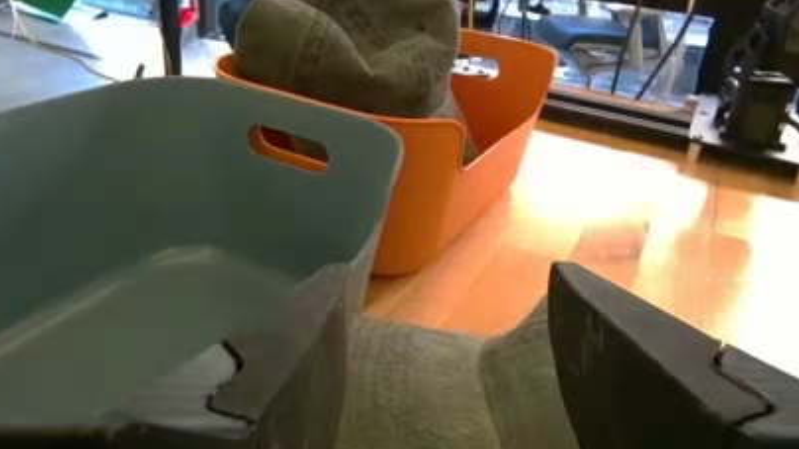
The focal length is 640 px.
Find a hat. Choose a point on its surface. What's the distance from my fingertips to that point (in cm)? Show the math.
Where the fingertips would meet: at (454, 295), depth ≈ 11.0 cm
Hat: at (347, 40), depth ≈ 43.7 cm
Forward = object depth − fingertip depth = 43.7 − 11.0 = 32.7 cm
Right of the fingertips ≈ -4.3 cm
Down from the fingertips ≈ -11.7 cm
Straight-line distance = √(forward² + right² + down²) = √(32.7² + (-4.3)² + (-11.7)²) = 35.0 cm
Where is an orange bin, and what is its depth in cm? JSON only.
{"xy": [449, 190], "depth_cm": 41.9}
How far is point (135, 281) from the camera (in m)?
0.402
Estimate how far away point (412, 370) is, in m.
0.243
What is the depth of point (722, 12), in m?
1.073
